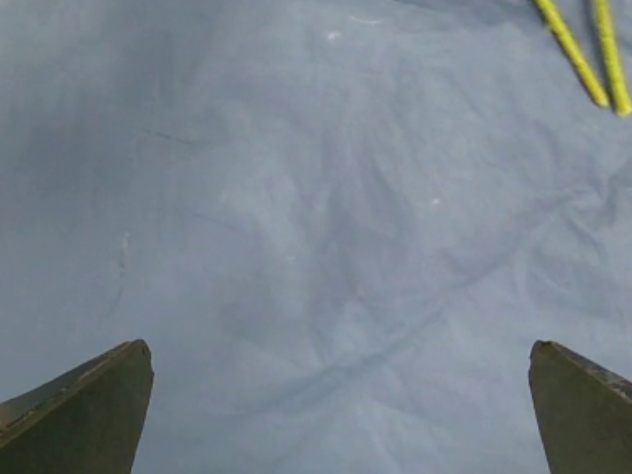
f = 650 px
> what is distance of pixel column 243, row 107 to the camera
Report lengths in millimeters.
271
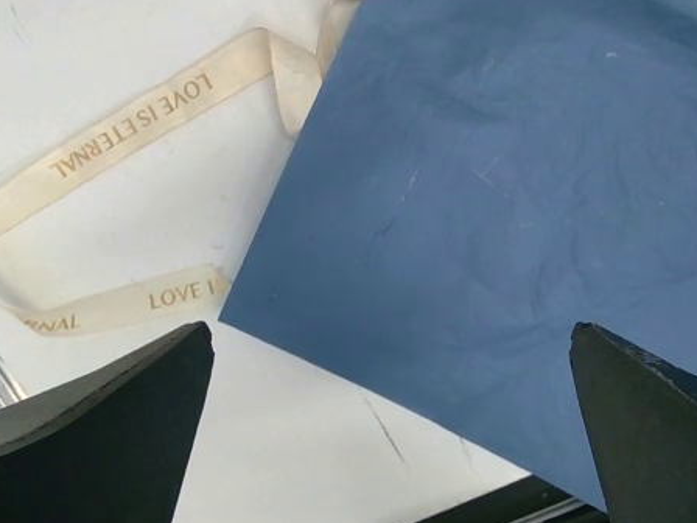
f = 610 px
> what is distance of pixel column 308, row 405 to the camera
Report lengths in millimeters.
382
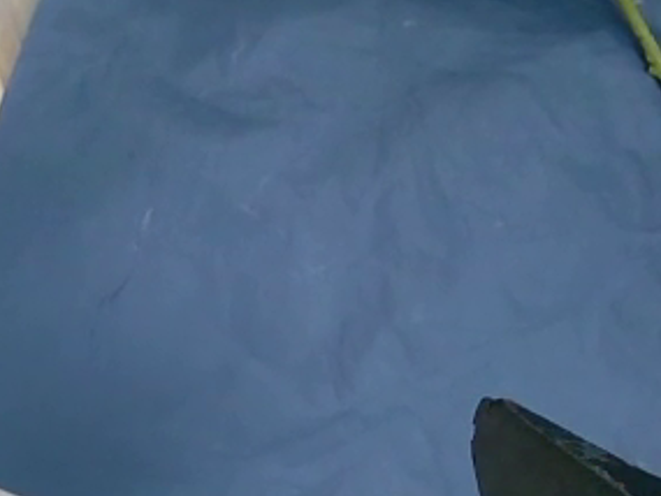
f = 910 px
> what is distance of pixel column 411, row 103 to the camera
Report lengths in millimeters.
358
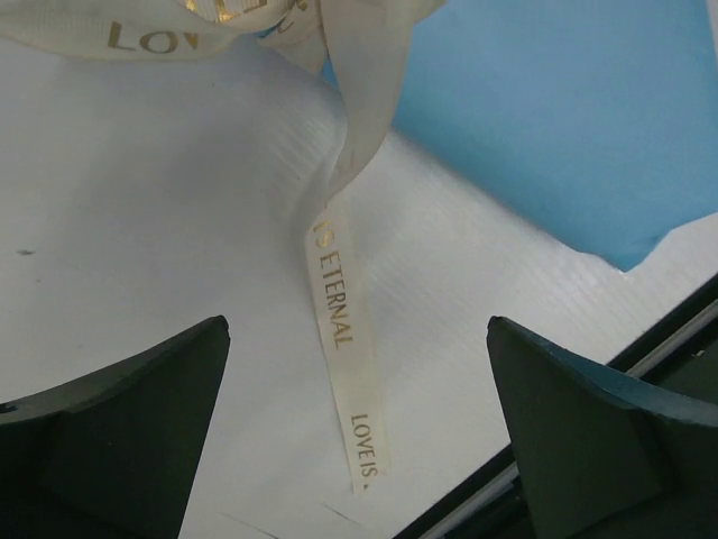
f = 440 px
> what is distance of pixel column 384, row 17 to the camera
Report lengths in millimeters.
113
